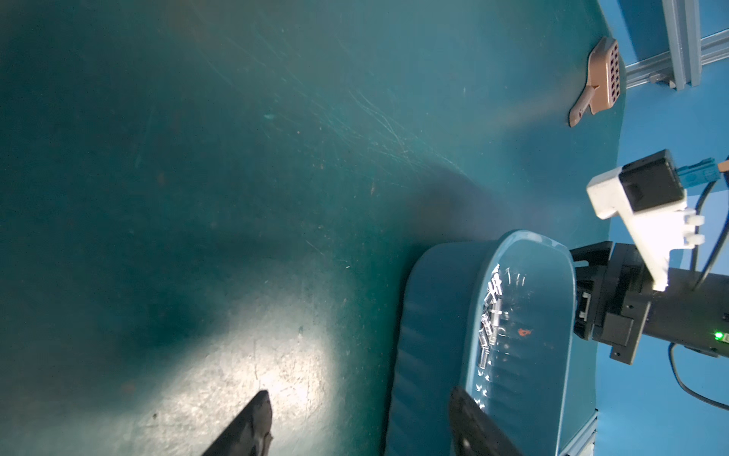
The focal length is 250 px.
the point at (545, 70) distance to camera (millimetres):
297
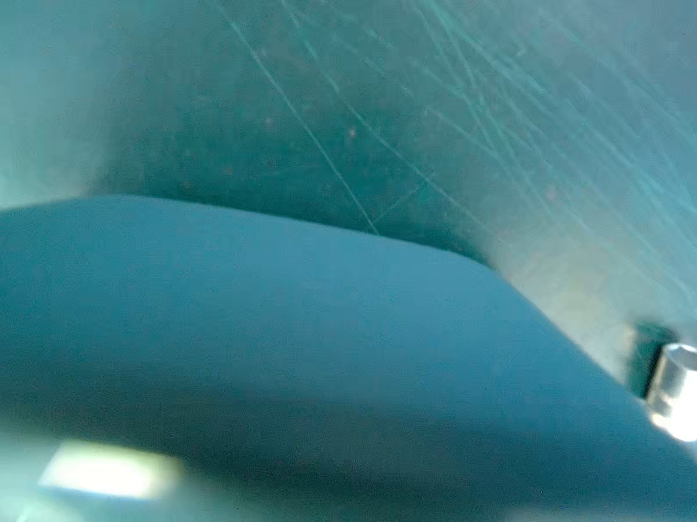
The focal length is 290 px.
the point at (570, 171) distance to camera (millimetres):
68
